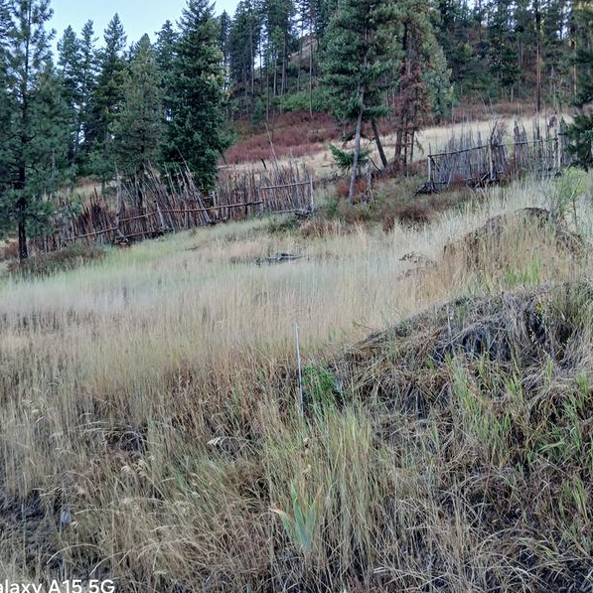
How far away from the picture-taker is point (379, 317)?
3.84 metres

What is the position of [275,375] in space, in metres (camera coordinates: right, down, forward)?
(-0.14, 0.52, 3.41)

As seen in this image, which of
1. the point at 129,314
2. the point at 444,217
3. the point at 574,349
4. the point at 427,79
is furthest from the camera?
the point at 427,79

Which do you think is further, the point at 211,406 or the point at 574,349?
the point at 211,406

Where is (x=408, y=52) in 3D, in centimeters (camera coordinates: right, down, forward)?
(527, -1150, 2442)

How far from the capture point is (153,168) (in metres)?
26.7

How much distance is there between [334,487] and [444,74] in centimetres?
3508

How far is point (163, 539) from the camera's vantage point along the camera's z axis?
2.31 meters

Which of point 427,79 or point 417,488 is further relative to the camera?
point 427,79

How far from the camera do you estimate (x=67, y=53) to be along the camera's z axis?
44574 millimetres

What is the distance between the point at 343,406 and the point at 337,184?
19.6 metres

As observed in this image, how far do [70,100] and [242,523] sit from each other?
4802 centimetres

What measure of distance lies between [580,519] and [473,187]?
1439cm

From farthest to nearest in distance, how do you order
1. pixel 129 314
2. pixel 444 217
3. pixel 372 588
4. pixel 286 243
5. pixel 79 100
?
pixel 79 100, pixel 286 243, pixel 444 217, pixel 129 314, pixel 372 588

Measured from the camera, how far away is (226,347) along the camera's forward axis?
3.85 metres

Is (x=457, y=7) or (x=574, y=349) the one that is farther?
(x=457, y=7)

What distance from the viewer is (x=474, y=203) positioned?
9.12m

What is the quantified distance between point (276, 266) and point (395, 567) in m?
6.46

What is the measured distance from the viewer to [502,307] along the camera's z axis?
303 centimetres

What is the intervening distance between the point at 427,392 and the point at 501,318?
2.09 feet

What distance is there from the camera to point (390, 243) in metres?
8.07

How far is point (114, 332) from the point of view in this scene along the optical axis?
5058mm

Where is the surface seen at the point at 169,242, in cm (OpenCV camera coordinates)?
(-402, -169, 1617)
